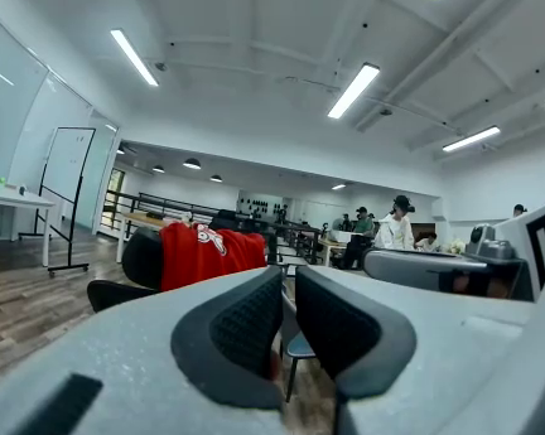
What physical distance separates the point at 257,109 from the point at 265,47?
5.106 feet

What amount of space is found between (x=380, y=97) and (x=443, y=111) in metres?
1.40

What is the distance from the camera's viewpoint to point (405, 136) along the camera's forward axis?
154.60 inches

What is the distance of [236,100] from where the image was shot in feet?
12.51

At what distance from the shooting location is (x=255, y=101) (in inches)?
151.49

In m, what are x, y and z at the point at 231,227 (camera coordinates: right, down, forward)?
(-0.693, 0.179, 3.264)

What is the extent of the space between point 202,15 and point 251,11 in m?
0.81

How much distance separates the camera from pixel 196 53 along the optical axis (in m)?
2.67

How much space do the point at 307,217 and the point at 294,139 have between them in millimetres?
2380

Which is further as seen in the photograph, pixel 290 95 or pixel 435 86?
pixel 290 95

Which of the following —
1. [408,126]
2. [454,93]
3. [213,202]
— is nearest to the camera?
[454,93]

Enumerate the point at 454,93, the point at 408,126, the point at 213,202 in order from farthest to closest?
the point at 213,202 > the point at 408,126 > the point at 454,93

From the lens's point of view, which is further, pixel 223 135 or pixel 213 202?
pixel 213 202

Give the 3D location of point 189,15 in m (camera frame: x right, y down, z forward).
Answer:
(-1.403, -2.988, 1.803)

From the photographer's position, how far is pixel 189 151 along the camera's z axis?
378.5 centimetres

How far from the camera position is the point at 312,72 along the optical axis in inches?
111.18

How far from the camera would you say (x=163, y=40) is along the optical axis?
2.26 m

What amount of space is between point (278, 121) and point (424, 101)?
10.313 ft

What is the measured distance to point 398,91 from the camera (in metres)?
2.35

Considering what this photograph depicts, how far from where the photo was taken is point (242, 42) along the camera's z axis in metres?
2.31

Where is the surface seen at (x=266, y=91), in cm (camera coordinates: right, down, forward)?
(-17.4, -278.7, 363.6)

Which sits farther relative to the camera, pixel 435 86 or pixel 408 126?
pixel 408 126

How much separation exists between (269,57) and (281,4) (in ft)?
3.60
